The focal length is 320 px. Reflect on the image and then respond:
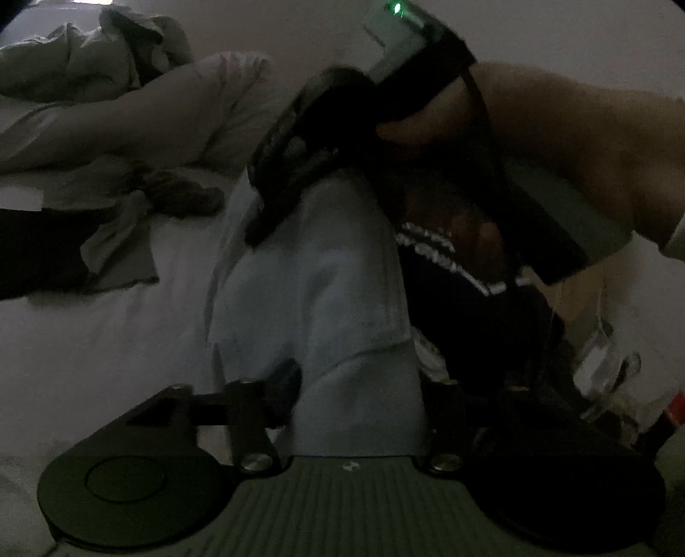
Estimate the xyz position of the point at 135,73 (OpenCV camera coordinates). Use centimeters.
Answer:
(-50.4, -50.1, 47.4)

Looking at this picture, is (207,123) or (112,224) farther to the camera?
(207,123)

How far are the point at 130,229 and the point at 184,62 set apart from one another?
1.912ft

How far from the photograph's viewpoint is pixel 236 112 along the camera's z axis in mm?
749

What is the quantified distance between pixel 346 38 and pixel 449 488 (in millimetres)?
1663

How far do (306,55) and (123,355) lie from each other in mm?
1428

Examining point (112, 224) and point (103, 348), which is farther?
point (112, 224)

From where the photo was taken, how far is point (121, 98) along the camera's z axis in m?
0.467

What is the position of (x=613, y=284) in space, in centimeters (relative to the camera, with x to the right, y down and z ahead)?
(62.8, -1.6, 58.9)

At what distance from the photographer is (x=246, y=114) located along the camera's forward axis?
76.2 cm

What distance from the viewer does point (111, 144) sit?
1.584ft

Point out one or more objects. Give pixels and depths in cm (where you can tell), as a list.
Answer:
- pale garment [317,274]
- white bed [107,343]: 23.6 cm

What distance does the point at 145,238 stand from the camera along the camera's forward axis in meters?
0.390

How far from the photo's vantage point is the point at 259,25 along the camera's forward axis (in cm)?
91.8

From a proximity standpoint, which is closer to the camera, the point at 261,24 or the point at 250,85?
the point at 250,85

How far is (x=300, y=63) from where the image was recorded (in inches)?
45.26

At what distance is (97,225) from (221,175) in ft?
1.663

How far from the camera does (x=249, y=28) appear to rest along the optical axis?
0.907 meters
